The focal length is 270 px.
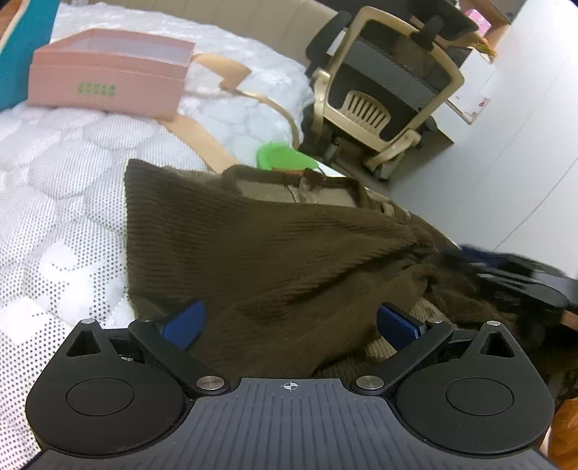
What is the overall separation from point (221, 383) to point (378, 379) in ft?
0.13

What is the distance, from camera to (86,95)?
198 millimetres

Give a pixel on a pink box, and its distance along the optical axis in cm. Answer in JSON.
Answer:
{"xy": [105, 76], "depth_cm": 19.5}

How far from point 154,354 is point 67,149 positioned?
8.57 inches

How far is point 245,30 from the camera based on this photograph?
1.00m

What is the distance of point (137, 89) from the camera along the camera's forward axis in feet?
0.73

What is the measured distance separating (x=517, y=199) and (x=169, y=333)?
1.26 metres

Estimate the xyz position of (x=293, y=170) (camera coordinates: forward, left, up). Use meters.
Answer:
(0.275, -0.003, 0.071)

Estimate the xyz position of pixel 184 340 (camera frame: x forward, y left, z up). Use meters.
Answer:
(0.104, 0.045, -0.044)

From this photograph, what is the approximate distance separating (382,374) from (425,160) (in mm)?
1830

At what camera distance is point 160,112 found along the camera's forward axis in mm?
250

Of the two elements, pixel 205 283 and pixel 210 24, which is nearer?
pixel 205 283

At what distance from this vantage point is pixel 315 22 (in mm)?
957

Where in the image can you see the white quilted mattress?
(54, 203)

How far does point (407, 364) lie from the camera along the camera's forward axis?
0.220 ft

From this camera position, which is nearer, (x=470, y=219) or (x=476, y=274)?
(x=476, y=274)

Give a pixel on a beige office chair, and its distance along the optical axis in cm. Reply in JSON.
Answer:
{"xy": [383, 83], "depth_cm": 88.1}

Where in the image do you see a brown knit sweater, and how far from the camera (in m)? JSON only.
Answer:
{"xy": [271, 253], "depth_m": 0.180}

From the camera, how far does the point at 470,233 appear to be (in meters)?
1.05

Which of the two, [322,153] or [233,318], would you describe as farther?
[322,153]

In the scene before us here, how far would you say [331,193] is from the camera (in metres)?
0.28
